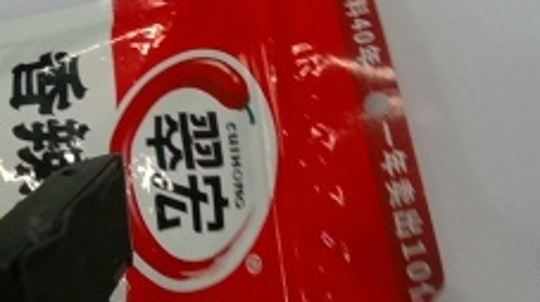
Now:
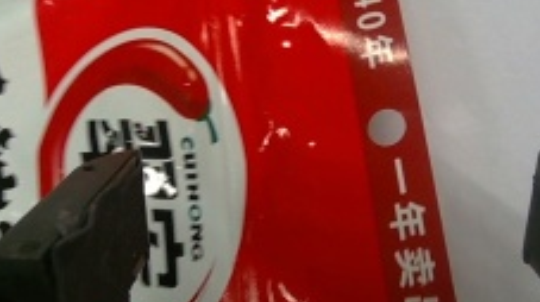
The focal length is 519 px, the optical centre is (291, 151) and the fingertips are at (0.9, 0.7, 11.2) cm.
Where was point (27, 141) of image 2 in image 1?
[101, 133]
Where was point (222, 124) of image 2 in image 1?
[259, 113]
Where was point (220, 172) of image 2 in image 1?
[257, 146]
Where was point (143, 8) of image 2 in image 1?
[197, 37]
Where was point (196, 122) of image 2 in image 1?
[238, 111]
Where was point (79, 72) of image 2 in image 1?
[145, 82]
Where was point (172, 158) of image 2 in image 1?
[219, 137]
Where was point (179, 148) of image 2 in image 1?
[225, 130]
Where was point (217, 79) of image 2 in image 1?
[255, 82]
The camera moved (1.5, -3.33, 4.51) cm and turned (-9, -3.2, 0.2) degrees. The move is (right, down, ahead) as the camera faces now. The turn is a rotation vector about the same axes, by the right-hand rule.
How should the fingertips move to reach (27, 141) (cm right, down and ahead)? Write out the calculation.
Same point in image 1: (101, 133)
Lens distortion: small
With the camera's turn undone = (101, 133) rotated by (9, 3.2, -0.2) degrees = (130, 52)
Disparity in x = 130 - 27 = 103 px
Pixels from centre = 130 - 291 = -161 px
Depth = (focal length * move right - pixels from centre * move ahead) / disparity = (519 * 1.5 - (-161) * 4.51) / 103 = (778.5 - (-726.11)) / 103 = 1504.61 / 103 = 14.6 cm
Right of the camera = (x - centre x) * depth / focal length = (27 - 291) * 14.6 / 519 = -7.4 cm
Down from the camera = (y - centre y) * depth / focal length = (141 - 151) * 14.6 / 519 = -0.3 cm
Offset = (right, down, depth) - fingertips = (-7.4, -0.3, 14.6) - (0.9, 0.7, 11.2) = (-8.3, -1.0, 3.4) cm
If I closed now, would that point be between the fingertips? no
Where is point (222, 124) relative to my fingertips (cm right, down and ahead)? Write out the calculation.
Same point in image 1: (259, 113)
Lens distortion: small
With the camera's turn undone = (259, 113) rotated by (9, 3.2, -0.2) degrees = (287, 30)
Disparity in y = 30 - 124 = -94 px
Pixels from centre = 30 - 151 = -121 px
Depth = (focal length * move down - pixels from centre * move ahead) / disparity = (519 * (-3.33) - (-121) * 4.51) / (-94) = (-1728.27 - (-545.71)) / (-94) = -1182.56 / (-94) = 12.6 cm
Right of the camera = (x - centre x) * depth / focal length = (222 - 291) * 12.6 / 519 = -1.7 cm
Down from the camera = (y - centre y) * depth / focal length = (124 - 151) * 12.6 / 519 = -0.7 cm
Offset = (right, down, depth) - fingertips = (-1.7, -0.7, 12.6) - (0.9, 0.7, 11.2) = (-2.6, -1.4, 1.4) cm
If I closed now, would that point be between the fingertips? no
